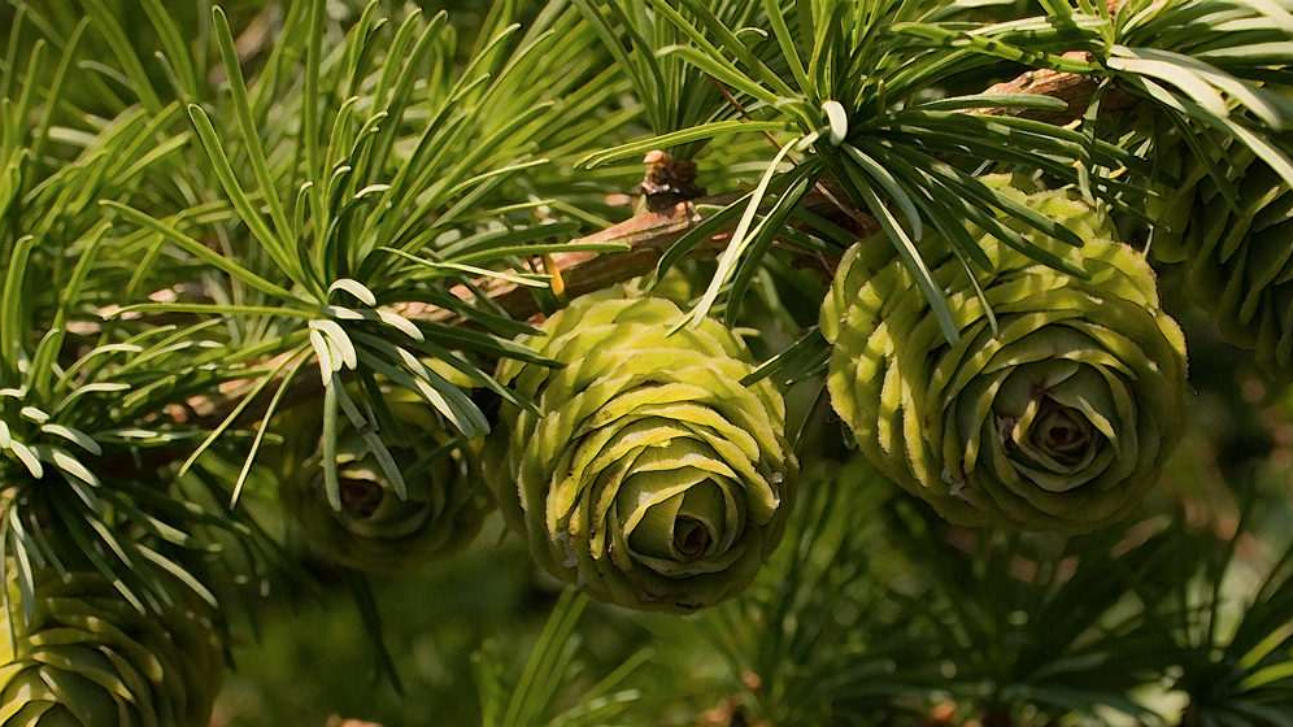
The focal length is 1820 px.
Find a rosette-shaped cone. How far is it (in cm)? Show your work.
Pixel: (1011, 377)
Edges: (819, 329), (1180, 409)
Apparent span = √((1180 − 819)² + (409 − 329)²) = 370 px
True span ≈ 2.3 cm
Depth = focal length × true span ÷ apparent span = 1820 × 2.3 ÷ 370 = 11.3 cm
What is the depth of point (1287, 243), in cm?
11.6
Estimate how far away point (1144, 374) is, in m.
0.112
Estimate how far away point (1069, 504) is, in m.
0.114
